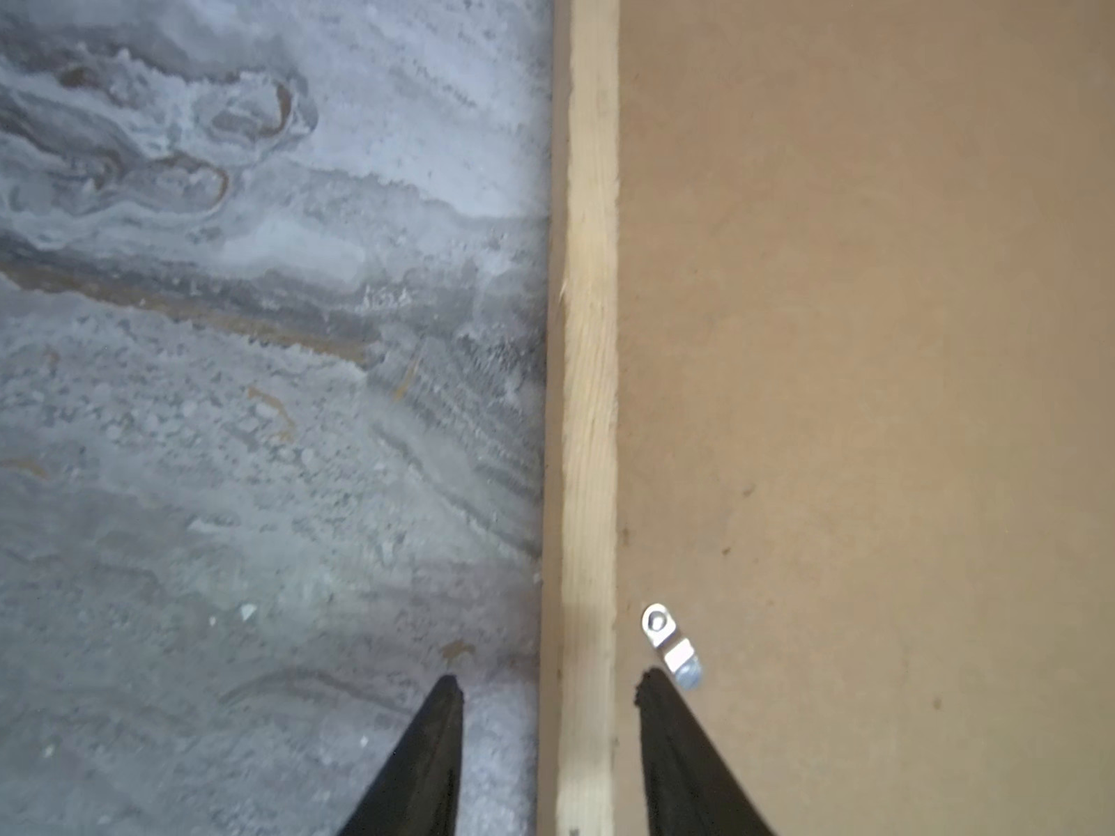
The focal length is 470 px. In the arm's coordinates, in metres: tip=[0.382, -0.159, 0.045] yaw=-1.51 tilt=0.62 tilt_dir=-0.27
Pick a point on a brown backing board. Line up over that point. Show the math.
Brown backing board: at (923, 448)
Going straight down, the gripper lands at: (516, 646)
Error right in the image ≈ 0.128 m
Error up in the image ≈ 0.052 m
Image right, in the arm's axes = (cos(yaw), sin(yaw)) = (cos(-1.51), sin(-1.51)) = (0.061, -0.998)
Image up, in the arm's axes = (-sin(yaw), cos(yaw)) = (0.998, 0.061)
Move = error right × image right + error up × image up = 0.128 × (0.061, -0.998) + 0.052 × (0.998, 0.061) = (0.060, -0.125) m
Goal = tip + move = (0.382, -0.159) + (0.060, -0.125) = (0.442, -0.284) m
Distance to move = √(0.060² + (-0.125)²) = 0.139 m
Lined up to begin with (within 0.02 m)? 0.139 ≥ 0.02, so no
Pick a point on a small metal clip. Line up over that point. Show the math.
Small metal clip: at (668, 639)
Going straight down, the gripper lands at: (516, 646)
Error right in the image ≈ 0.039 m
Error up in the image ≈ 0.003 m
Image right, in the arm's axes = (cos(yaw), sin(yaw)) = (cos(-1.51), sin(-1.51)) = (0.061, -0.998)
Image up, in the arm's axes = (-sin(yaw), cos(yaw)) = (0.998, 0.061)
Move = error right × image right + error up × image up = 0.039 × (0.061, -0.998) + 0.003 × (0.998, 0.061) = (0.005, -0.039) m
Goal = tip + move = (0.382, -0.159) + (0.005, -0.039) = (0.387, -0.198) m
Distance to move = √(0.005² + (-0.039)²) = 0.039 m
Lined up to begin with (within 0.02 m)? 0.039 ≥ 0.02, so no
